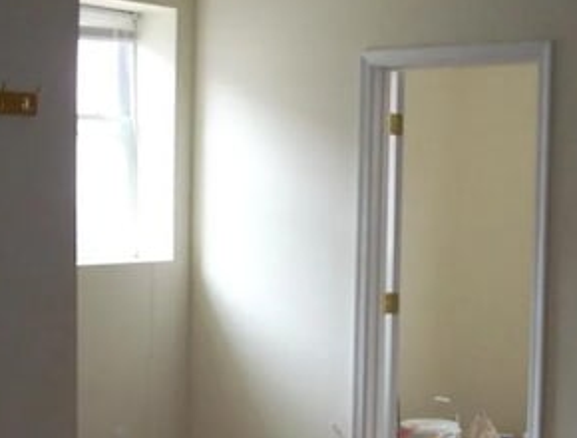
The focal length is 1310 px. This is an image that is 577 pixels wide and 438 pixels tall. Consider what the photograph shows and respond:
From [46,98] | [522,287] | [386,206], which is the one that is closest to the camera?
[46,98]

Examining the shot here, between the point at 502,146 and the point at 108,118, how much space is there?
2.26m

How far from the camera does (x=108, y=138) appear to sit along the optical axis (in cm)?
547

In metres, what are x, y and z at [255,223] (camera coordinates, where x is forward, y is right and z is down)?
(5.43, -0.13, 0.02)

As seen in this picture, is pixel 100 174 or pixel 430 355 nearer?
pixel 100 174

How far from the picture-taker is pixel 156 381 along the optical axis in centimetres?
553

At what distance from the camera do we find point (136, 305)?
5445 millimetres

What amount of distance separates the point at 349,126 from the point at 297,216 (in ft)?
1.42

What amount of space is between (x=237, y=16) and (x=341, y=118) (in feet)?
2.26

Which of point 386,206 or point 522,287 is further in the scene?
point 522,287

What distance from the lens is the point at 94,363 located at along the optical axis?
5.29m

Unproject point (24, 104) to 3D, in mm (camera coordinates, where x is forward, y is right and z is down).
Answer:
(3830, -755, -326)

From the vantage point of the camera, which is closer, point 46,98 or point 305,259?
point 46,98

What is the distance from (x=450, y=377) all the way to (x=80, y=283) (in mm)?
2465

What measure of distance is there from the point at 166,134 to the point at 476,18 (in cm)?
149

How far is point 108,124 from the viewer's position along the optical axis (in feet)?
17.9

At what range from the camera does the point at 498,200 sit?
6.77 m

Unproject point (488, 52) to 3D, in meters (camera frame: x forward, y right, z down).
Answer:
(4.68, 0.72, -0.59)

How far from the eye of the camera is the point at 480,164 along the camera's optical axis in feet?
22.4

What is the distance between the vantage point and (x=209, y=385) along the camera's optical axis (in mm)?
5611

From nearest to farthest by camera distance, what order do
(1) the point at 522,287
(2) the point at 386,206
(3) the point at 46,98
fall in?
(3) the point at 46,98 → (2) the point at 386,206 → (1) the point at 522,287

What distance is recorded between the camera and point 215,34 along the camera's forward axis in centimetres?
555

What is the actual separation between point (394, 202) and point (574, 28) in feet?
3.47
